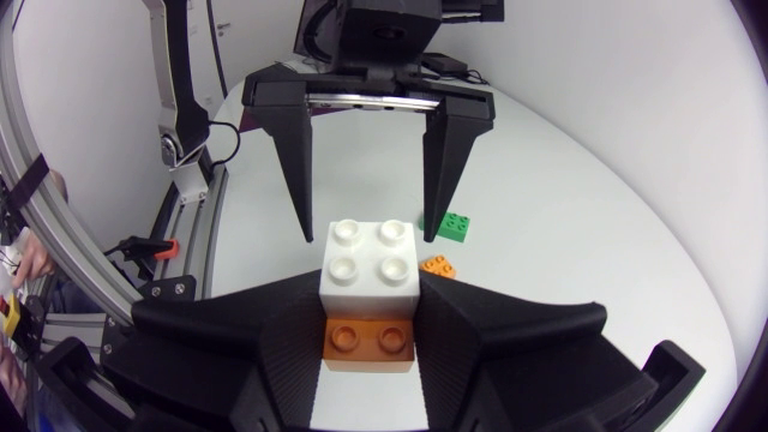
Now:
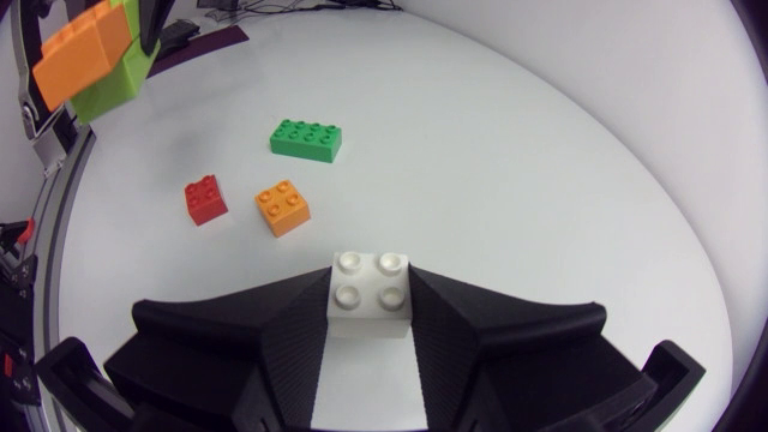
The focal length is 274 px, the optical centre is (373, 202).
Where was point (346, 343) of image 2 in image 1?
hidden
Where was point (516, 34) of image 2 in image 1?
[584, 118]
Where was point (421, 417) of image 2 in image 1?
hidden
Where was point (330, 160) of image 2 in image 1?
[462, 241]
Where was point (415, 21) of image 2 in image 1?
[500, 97]
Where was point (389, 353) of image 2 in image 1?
hidden
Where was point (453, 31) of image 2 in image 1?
[531, 110]
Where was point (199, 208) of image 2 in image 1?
hidden
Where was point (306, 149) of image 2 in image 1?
[450, 233]
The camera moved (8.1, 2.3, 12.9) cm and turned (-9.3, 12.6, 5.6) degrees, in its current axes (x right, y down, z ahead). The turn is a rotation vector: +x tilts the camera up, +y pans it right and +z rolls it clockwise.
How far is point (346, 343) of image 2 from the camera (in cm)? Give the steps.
Same point in image 1: hidden, so can't triangulate
Estimated depth ≈ 15.3 cm
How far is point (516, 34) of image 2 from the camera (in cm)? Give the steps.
Same point in image 1: (584, 118)
Lens distortion: too large to triangulate
Estimated depth ≈ 48.9 cm
